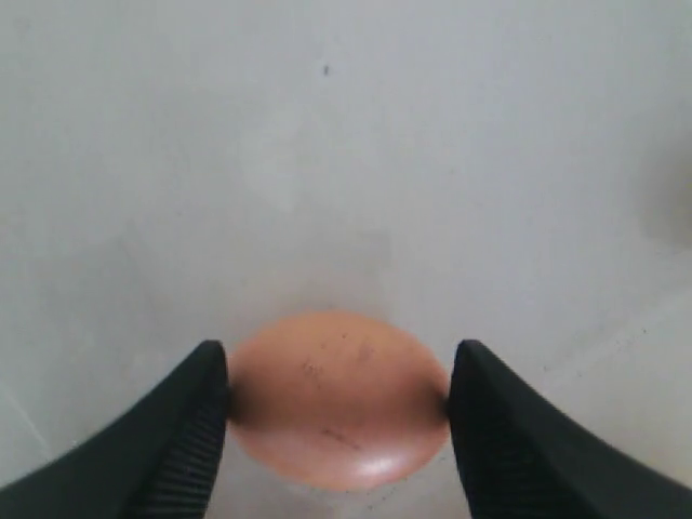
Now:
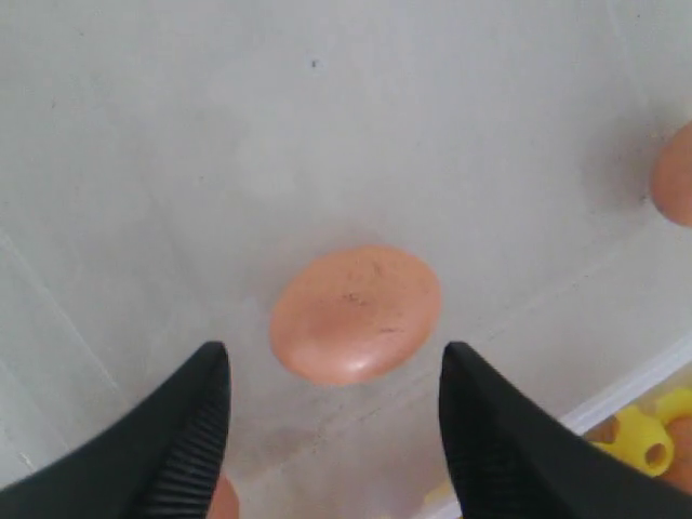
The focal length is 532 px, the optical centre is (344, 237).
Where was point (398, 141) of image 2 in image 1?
[424, 168]
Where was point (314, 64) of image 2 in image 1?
[326, 70]
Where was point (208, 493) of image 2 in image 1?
on the gripper
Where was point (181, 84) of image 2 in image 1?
[155, 94]
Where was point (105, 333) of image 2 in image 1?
[54, 402]
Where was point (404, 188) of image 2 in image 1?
[430, 225]
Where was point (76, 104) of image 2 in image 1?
[19, 116]
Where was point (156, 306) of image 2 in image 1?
[119, 369]
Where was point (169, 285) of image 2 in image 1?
[135, 343]
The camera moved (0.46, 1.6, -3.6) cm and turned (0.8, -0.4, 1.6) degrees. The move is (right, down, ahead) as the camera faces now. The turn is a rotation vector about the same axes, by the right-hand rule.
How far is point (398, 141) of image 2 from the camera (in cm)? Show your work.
Match in image 1: (424, 168)
Lens distortion: small
With the camera's turn undone = (424, 168) rotated by (-0.8, 0.4, -1.6) degrees = (426, 173)
Parallax in y = 173 - 141 = 32 px
Pixels from centre = 173 - 237 = -64 px
Depth = (focal length * move down - pixels from centre * move ahead) / parallax = (532 * 1.6 - (-64) * (-3.6)) / 32 = (851.2 - 230.4) / 32 = 620.8 / 32 = 19.4 cm
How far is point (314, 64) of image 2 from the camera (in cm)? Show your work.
Match in image 1: (326, 70)
Lens distortion: small
With the camera's turn undone = (326, 70) rotated by (-0.8, 0.4, -1.6) degrees = (325, 79)
Parallax in y = 79 - 64 = 15 px
Pixels from centre = 79 - 237 = -158 px
Depth = (focal length * move down - pixels from centre * move ahead) / parallax = (532 * 1.6 - (-158) * (-3.6)) / 15 = (851.2 - 568.8) / 15 = 282.4 / 15 = 18.8 cm
